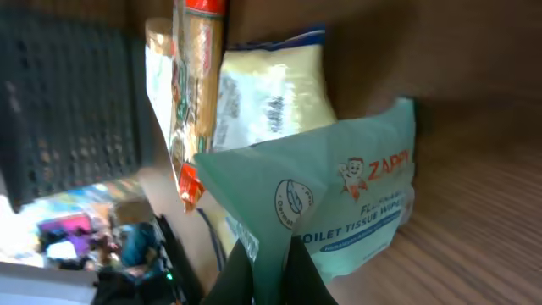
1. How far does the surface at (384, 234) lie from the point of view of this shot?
approximately 0.136 metres
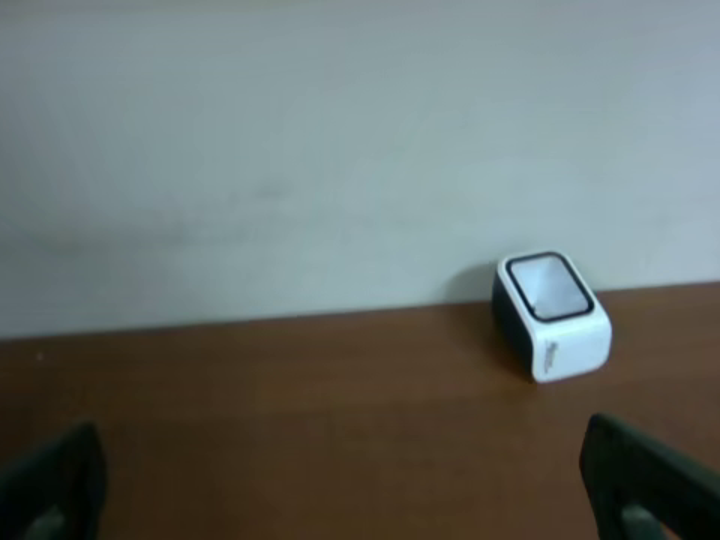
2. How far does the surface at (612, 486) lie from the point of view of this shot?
approximately 0.086 metres
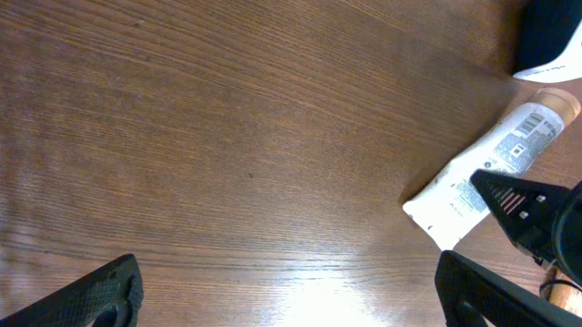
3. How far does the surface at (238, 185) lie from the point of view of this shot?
approximately 0.272 metres
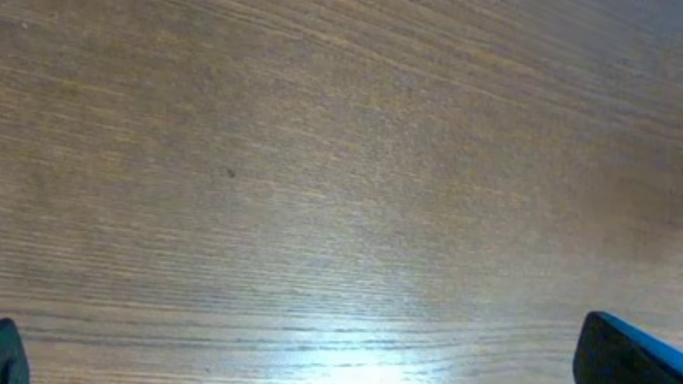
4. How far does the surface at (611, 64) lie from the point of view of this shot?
approximately 0.357 metres
